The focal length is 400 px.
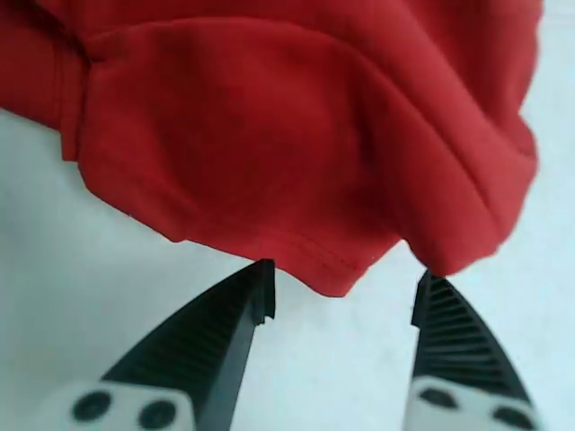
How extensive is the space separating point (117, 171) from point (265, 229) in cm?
5.4

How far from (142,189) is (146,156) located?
1.2 cm

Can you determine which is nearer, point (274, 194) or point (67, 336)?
point (274, 194)

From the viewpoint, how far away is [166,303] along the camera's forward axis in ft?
0.538

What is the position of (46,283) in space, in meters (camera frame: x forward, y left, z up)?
(0.163, 0.101, -0.027)

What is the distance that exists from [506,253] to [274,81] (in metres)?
0.105

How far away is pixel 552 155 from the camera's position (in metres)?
0.142

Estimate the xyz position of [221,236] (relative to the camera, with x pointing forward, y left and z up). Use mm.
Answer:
(146, 27, -8)

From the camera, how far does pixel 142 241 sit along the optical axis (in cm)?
15.7

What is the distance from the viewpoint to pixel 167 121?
133 millimetres

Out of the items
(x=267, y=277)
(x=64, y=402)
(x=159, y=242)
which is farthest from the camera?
(x=159, y=242)

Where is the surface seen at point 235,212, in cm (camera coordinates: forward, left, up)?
(14.1, 2.2, 0.1)

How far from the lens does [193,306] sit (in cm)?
10.6

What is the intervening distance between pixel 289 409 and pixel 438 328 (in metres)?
0.104

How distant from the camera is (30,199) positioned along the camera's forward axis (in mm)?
154

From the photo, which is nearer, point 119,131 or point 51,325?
point 119,131

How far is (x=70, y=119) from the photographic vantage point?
0.455 feet

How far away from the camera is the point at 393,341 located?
0.538ft

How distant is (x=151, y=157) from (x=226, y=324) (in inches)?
2.66

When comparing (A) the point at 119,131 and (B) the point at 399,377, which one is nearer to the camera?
(A) the point at 119,131

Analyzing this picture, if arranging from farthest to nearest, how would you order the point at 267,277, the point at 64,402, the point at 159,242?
the point at 159,242
the point at 267,277
the point at 64,402

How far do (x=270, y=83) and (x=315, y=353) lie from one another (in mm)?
108

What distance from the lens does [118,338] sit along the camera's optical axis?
0.169 metres
